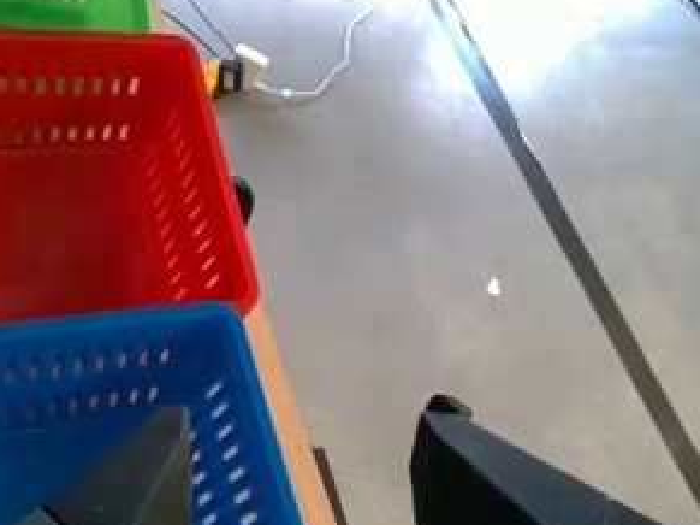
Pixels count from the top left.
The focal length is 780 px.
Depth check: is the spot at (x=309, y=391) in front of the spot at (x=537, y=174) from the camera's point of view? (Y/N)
Y.

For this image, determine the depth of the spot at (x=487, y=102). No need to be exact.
7 feet.

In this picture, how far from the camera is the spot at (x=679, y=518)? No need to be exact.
6 feet.

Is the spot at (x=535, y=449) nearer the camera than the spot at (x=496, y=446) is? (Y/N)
N.

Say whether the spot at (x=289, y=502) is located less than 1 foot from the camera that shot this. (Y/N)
Y.

